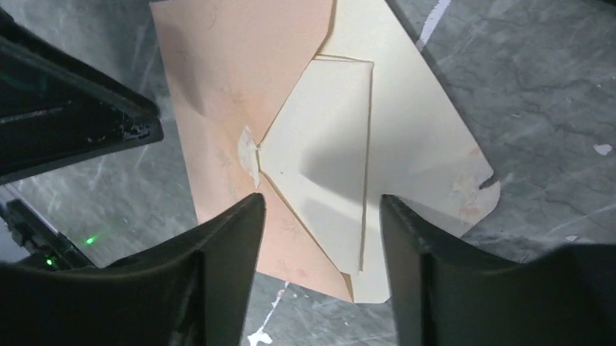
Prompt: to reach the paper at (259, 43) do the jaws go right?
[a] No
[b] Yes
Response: [a] No

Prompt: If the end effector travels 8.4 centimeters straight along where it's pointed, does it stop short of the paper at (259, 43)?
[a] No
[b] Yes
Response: [a] No

